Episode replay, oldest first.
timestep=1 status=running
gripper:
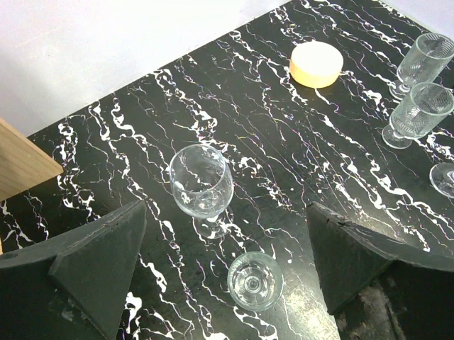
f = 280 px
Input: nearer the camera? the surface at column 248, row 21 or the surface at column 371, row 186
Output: The surface at column 371, row 186.
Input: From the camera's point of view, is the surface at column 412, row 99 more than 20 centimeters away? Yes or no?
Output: Yes.
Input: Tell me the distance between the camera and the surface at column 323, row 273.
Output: 12.3 centimeters.
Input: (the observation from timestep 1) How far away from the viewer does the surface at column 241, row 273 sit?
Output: 33.7 centimeters.
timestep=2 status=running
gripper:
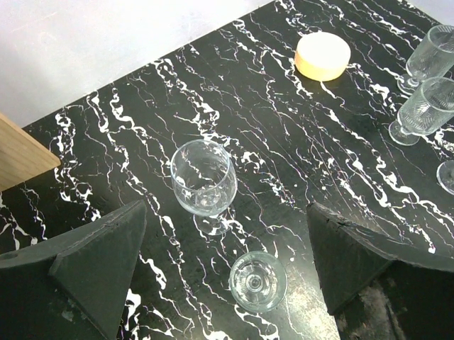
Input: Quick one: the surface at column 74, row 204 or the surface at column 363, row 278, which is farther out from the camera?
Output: The surface at column 74, row 204.
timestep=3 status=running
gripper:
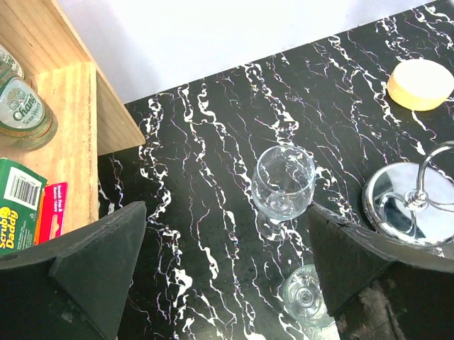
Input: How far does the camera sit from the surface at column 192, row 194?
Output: 51.4 centimeters.
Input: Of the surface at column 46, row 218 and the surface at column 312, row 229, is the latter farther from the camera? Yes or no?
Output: No.
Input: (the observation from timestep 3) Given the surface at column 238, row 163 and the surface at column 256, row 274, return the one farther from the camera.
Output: The surface at column 238, row 163.
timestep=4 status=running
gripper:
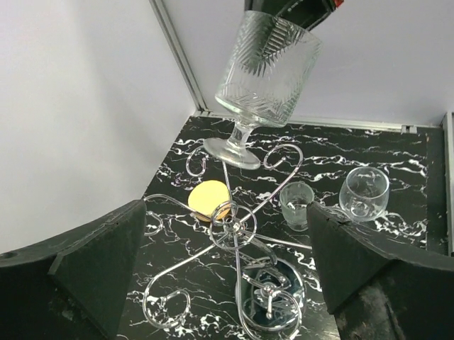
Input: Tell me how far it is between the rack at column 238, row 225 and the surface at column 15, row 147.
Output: 44.1 centimeters.
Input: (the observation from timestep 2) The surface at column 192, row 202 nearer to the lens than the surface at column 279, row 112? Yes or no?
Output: Yes.
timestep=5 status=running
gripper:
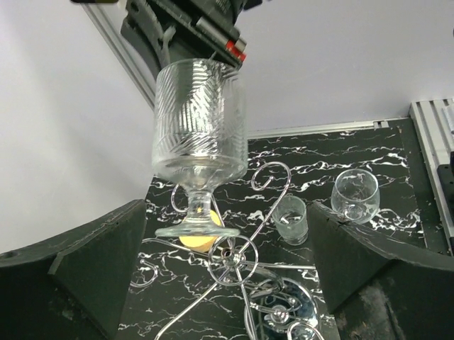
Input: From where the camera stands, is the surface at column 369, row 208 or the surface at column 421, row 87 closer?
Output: The surface at column 369, row 208.
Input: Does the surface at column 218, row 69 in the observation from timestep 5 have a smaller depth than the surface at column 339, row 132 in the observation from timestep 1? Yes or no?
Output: Yes.
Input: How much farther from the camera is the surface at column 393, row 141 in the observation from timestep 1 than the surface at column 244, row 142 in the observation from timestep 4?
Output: 27.6 centimeters.
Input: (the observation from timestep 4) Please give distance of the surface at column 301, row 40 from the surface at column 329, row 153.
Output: 57.8 centimeters.
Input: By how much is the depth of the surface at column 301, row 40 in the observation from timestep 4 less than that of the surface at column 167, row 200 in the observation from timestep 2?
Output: 28.5 centimeters.
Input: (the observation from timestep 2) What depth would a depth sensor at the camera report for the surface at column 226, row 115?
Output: 55.2 centimeters.
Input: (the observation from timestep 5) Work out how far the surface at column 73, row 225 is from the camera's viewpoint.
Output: 60.7 centimeters.
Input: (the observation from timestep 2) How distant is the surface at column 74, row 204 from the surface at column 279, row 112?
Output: 41.9 centimeters.
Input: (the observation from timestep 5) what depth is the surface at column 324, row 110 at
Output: 80.8 centimeters.
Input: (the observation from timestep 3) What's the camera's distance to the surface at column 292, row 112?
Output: 57.4 centimeters.
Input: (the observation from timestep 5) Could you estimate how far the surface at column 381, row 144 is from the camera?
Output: 69.5 centimeters.
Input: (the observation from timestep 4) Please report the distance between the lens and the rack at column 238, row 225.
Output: 32.4 centimeters.
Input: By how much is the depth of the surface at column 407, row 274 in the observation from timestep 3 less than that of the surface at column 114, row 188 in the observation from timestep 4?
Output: 65.0 centimeters.
